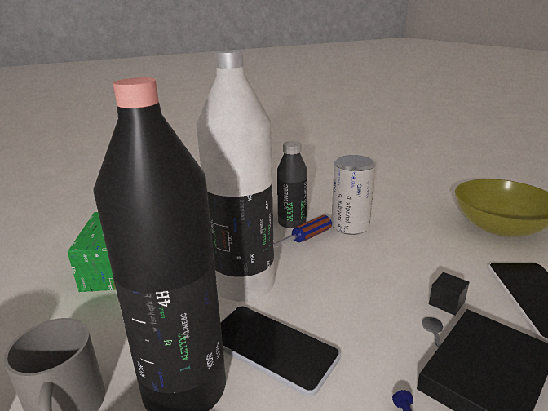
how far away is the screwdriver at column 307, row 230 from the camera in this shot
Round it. roughly 68cm
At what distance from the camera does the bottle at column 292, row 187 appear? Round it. roughly 69cm
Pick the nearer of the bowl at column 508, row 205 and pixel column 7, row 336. pixel column 7, row 336
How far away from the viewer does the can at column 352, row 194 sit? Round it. roughly 67cm
